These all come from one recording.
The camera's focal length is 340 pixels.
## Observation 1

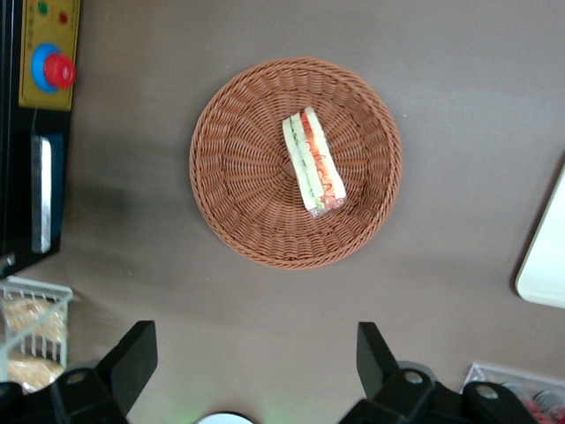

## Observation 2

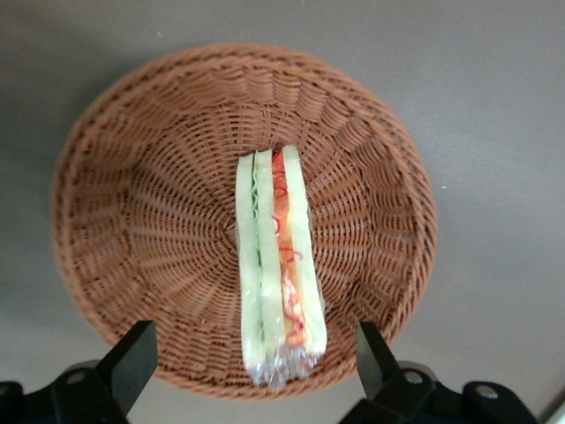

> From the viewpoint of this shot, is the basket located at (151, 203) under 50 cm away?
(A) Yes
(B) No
A
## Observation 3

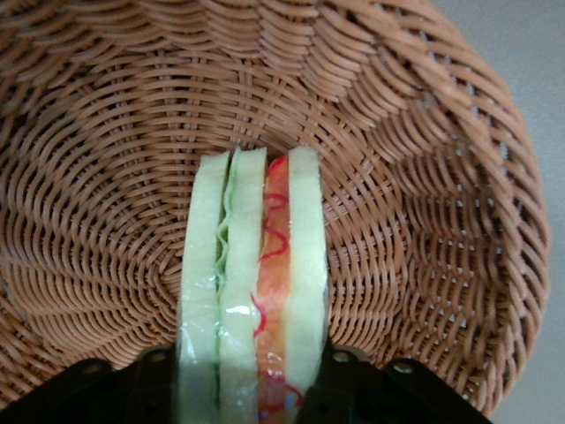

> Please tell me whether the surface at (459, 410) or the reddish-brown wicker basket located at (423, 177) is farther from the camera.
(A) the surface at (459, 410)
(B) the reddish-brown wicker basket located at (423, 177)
B
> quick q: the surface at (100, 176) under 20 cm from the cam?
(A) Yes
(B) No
A
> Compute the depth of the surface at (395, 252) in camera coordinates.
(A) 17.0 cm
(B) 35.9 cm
A
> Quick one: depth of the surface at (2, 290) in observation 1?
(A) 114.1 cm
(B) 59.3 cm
B
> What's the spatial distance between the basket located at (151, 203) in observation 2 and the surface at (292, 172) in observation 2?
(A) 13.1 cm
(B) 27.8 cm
A
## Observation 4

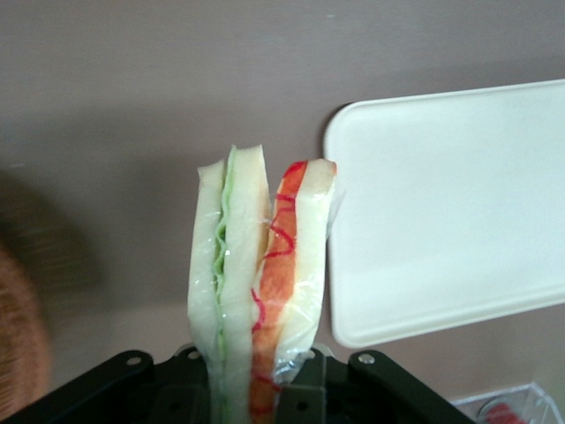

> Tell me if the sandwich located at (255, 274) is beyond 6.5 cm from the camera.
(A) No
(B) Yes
B
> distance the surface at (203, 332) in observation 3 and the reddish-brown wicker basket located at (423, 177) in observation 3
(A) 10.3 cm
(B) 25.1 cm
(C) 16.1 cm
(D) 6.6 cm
A
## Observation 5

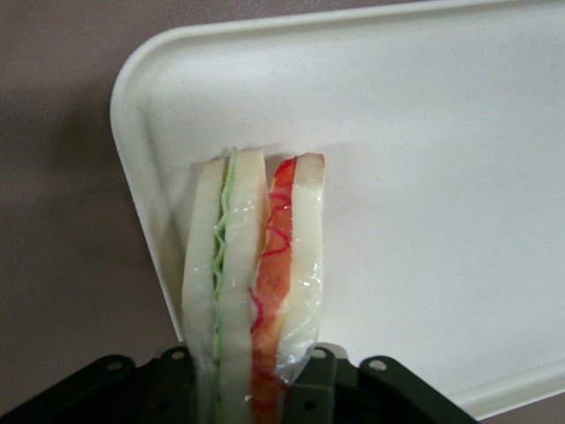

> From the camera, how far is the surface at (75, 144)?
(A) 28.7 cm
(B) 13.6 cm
B
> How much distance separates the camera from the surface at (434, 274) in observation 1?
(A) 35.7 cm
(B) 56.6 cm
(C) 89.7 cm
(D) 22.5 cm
B
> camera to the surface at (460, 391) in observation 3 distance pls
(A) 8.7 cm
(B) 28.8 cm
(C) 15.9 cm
C
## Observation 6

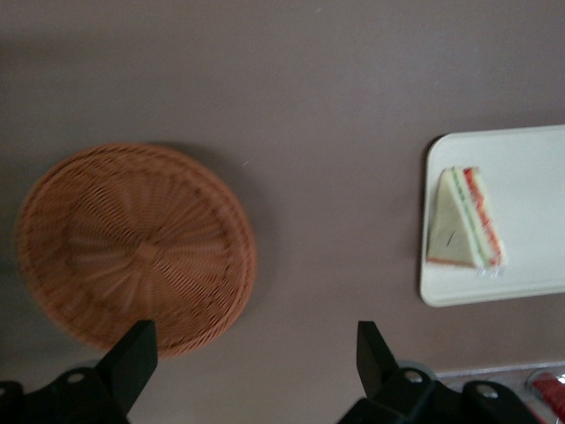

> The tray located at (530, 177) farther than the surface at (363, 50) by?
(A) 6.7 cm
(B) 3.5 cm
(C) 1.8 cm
A
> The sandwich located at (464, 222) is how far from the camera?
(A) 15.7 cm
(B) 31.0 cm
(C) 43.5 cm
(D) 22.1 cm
C
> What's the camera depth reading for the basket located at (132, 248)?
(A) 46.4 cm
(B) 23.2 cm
A
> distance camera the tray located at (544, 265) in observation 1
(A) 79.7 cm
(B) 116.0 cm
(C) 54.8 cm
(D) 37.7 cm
C
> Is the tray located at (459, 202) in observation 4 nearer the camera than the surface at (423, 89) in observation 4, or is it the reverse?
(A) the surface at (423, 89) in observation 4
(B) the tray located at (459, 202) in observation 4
A
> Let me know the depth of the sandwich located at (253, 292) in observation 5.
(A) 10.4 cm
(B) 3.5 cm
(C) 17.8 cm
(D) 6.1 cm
A
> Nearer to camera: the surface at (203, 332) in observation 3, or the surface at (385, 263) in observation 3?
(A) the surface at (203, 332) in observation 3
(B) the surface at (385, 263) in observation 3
A
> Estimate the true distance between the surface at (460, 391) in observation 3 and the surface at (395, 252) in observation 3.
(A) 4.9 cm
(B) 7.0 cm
B
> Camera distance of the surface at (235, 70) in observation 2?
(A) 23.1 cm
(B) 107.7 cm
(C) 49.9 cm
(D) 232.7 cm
A
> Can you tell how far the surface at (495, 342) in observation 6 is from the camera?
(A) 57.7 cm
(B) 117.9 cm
A
